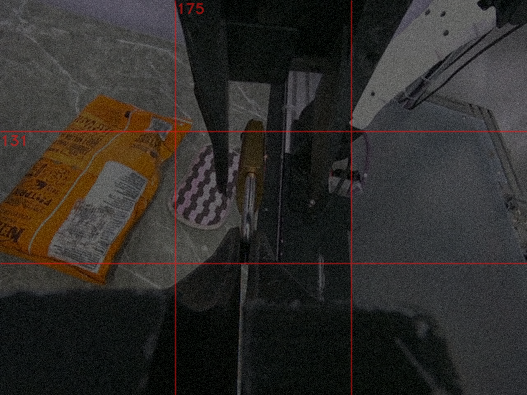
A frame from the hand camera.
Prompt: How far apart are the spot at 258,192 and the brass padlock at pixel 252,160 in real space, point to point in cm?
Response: 1.5cm

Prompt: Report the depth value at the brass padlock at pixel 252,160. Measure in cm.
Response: 14.6cm

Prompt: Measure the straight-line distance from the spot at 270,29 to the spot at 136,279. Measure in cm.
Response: 35.6cm

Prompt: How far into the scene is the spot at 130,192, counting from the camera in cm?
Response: 43.5cm

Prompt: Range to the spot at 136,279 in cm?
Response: 41.6cm

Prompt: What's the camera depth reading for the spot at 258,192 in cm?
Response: 15.0cm

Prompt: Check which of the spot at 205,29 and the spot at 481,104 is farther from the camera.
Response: the spot at 481,104

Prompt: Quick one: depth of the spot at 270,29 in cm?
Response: 16.7cm

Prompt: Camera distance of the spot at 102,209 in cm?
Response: 42.0cm

